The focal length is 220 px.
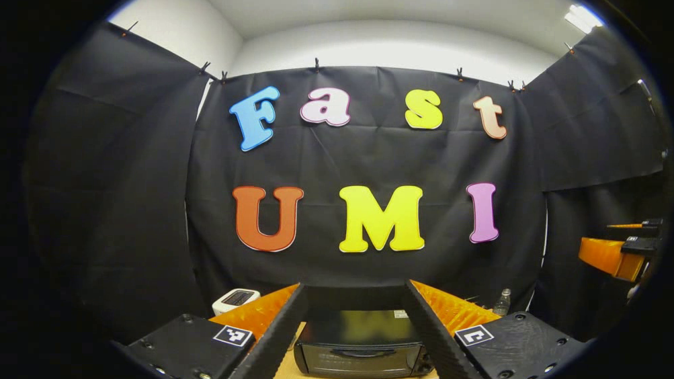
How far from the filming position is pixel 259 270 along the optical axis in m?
0.79

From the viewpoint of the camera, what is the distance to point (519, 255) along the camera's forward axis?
2.288 ft

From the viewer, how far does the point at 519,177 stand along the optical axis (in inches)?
29.75

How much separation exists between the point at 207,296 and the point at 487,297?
1341 mm

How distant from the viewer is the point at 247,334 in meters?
0.07

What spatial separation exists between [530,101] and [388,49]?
36.71 inches

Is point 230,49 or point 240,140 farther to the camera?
point 230,49

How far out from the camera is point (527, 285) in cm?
66.1

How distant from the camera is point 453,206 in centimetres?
78.5

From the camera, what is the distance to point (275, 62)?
109.6 cm

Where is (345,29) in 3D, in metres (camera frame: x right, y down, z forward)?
(0.019, -1.303, 1.132)

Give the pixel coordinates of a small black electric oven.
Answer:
(358, 348)

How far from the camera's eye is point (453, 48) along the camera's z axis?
39.01 inches

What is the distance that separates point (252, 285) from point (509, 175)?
129.7 centimetres

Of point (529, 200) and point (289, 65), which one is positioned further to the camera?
point (289, 65)

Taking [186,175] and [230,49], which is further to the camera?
[230,49]

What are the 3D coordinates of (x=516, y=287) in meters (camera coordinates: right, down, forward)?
(0.880, 0.569, 0.676)

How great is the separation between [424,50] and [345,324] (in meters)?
1.64
